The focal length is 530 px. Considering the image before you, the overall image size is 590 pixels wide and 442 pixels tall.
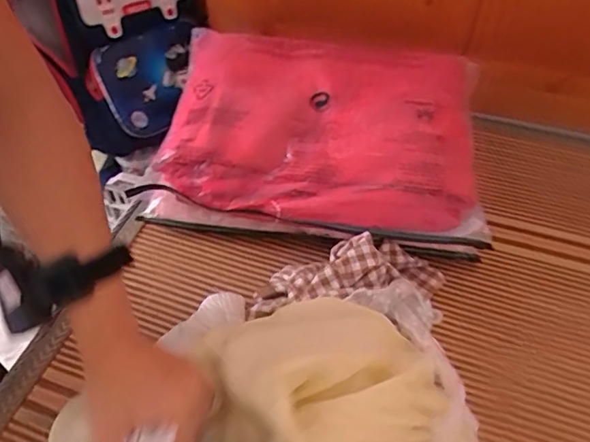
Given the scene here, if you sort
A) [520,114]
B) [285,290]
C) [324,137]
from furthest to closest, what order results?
[520,114]
[324,137]
[285,290]

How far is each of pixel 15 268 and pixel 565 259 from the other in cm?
63.4

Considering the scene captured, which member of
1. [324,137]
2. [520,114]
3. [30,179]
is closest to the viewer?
[30,179]

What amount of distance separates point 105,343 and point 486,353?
1.844ft

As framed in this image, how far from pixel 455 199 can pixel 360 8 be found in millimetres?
386

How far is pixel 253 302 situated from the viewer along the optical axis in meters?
0.64

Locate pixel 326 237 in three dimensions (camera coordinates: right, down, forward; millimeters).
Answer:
(41, 22, 683)

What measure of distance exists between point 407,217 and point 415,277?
0.09m

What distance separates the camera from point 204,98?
2.350 feet

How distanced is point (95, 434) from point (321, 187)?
379 millimetres

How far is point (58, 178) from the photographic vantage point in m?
0.37

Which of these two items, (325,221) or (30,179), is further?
(325,221)

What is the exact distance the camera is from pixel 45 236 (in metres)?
0.38

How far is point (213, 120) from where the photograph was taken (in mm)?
690

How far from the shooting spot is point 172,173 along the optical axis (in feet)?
2.26

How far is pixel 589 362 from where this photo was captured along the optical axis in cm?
71.2

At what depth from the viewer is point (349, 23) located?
2.828 ft

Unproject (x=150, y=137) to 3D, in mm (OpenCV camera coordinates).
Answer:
(-272, -158, 995)

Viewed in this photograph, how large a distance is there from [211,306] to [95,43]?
56.1cm

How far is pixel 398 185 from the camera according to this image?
0.65 m

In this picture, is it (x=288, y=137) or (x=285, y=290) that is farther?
(x=288, y=137)

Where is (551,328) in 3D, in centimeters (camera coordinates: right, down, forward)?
(35.5, 14.9, 73.2)
